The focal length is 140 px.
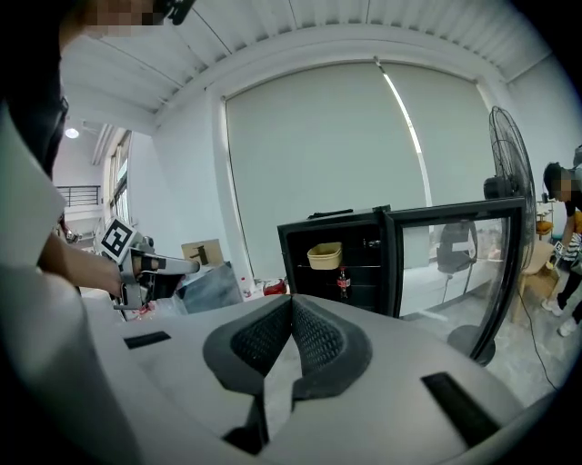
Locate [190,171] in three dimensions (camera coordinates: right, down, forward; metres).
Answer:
(-1.020, -0.582, 1.140)

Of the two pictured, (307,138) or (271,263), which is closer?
(307,138)

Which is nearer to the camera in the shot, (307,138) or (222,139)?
(307,138)

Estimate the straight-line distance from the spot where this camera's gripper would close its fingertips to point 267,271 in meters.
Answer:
1.304

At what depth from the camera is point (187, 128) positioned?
3.600 ft

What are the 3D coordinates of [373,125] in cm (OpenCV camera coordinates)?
(69.3, -88.1, 90.7)

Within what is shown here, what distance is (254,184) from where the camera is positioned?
4.067 ft

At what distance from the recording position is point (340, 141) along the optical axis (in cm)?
100.1

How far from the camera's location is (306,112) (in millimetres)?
1023

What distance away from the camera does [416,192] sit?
35.74 inches

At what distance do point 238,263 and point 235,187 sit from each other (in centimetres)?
75.0

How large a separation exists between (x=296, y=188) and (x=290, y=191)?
5.3 cm

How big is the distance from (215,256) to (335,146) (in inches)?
55.34

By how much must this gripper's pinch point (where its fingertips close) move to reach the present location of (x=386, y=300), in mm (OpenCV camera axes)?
(281, 155, 222)

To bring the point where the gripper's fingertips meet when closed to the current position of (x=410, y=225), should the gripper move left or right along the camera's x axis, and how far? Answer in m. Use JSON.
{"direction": "right", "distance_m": 0.282}

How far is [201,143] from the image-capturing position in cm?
107.4

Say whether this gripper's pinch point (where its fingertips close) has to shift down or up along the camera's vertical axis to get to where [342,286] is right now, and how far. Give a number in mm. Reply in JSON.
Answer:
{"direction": "down", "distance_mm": 200}

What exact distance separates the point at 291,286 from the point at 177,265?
0.433m

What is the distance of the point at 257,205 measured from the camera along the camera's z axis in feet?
4.134

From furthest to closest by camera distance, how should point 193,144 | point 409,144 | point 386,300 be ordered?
point 193,144, point 409,144, point 386,300

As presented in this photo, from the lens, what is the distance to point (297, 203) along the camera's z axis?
3.829ft

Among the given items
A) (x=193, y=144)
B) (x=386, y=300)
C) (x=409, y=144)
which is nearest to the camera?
(x=386, y=300)

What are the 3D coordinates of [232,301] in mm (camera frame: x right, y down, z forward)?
(-496, 603, 1016)

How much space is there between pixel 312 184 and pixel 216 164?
2.899 feet

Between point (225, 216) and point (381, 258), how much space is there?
3.860ft

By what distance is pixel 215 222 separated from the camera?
1130 millimetres

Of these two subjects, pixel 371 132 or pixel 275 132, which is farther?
pixel 275 132
